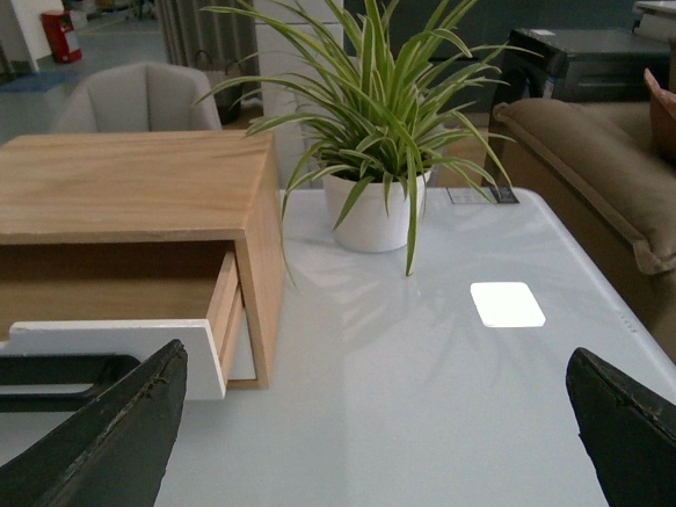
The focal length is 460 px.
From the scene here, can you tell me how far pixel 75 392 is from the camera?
31.7cm

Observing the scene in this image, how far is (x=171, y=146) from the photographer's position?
0.57 m

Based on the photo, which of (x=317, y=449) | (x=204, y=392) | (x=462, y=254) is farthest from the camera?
(x=462, y=254)

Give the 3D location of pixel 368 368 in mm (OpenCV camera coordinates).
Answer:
(36, 138, 552)

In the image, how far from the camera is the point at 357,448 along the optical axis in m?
0.46

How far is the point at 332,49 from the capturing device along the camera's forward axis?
0.65m

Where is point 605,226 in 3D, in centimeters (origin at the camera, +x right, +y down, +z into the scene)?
(66.0, -6.6, 112.9)

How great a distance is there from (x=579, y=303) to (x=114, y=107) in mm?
1209

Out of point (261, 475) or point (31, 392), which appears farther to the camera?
point (261, 475)

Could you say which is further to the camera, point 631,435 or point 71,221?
point 71,221

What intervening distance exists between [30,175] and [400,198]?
0.46m

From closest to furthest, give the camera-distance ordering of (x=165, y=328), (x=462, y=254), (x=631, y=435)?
1. (x=631, y=435)
2. (x=165, y=328)
3. (x=462, y=254)

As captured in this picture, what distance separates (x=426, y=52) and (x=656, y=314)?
81.3cm

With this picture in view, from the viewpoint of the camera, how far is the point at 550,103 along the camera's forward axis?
157.9 centimetres

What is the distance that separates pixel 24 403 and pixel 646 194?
3.949 ft

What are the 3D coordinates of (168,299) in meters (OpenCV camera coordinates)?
(-0.165, 0.045, 0.450)

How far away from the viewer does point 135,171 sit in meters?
0.51

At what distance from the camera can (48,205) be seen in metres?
0.44

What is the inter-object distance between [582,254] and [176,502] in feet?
2.26

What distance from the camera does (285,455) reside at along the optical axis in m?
0.46

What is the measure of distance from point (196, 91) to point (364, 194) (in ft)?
2.52

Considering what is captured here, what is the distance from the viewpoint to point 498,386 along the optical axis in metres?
0.53
